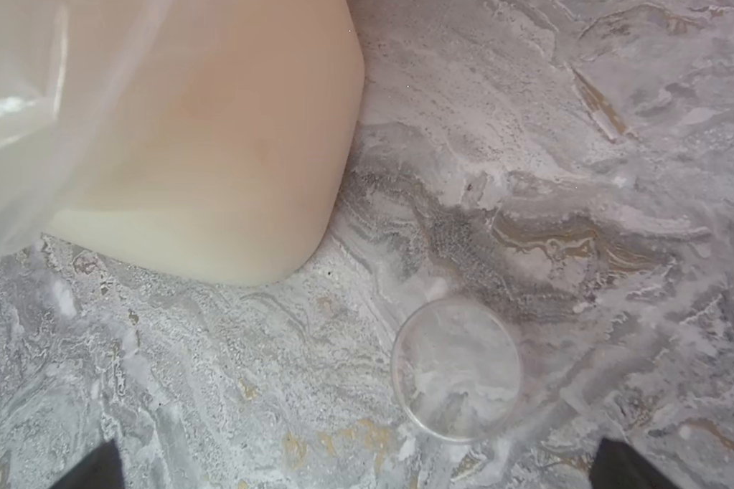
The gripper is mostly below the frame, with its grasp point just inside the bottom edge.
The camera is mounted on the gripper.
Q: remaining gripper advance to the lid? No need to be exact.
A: Approximately 13cm.
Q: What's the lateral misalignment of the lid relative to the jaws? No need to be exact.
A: 5cm right to line up with the lid.
